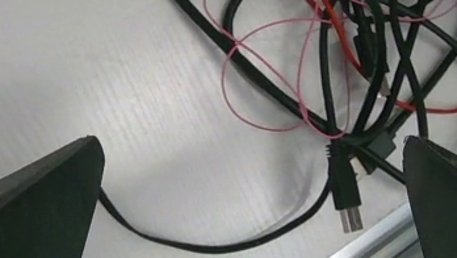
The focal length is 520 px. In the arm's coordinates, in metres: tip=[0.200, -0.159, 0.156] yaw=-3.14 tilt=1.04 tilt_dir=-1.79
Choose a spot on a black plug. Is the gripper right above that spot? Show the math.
Black plug: pixel (342, 174)
Where the gripper would land: (160, 147)
Gap right in the picture ≈ 0.092 m
Gap up in the picture ≈ -0.015 m
Picture right, in the arm's axes = (cos(yaw), sin(yaw)) = (cos(-3.14), sin(-3.14)) = (-1.000, -0.002)
Picture up, in the arm's axes = (-sin(yaw), cos(yaw)) = (0.002, -1.000)
Move = gap right · picture right + gap up · picture up = 0.092 · (-1.000, -0.002) + (-0.015) · (0.002, -1.000) = (-0.092, 0.015) m
Target = tip + move = (0.200, -0.159) + (-0.092, 0.015) = (0.108, -0.144) m
Length of the move = √((-0.092)² + 0.015²) = 0.093 m
Lined up (within 0.02 m)? 0.093 ≥ 0.02, so no
